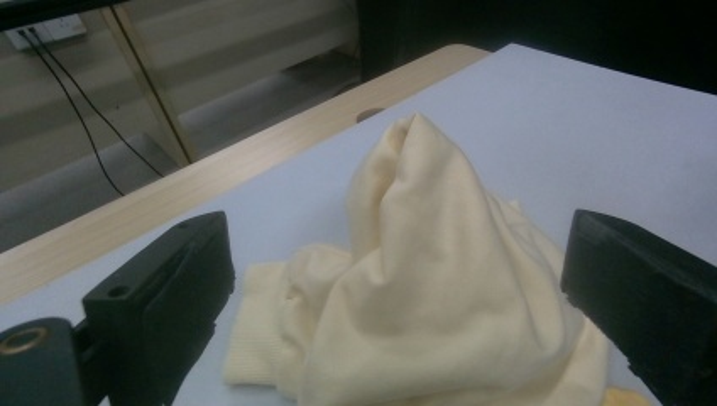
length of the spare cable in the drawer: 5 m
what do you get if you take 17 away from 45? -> 28
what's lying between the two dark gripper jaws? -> a crumpled cream garment
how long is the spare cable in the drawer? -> 5 m
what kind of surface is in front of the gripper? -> a pale tabletop with a light wood edge
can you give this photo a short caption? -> robot gripper over rumpled fabric
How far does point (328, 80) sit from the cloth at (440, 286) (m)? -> roughly 1.837 metres
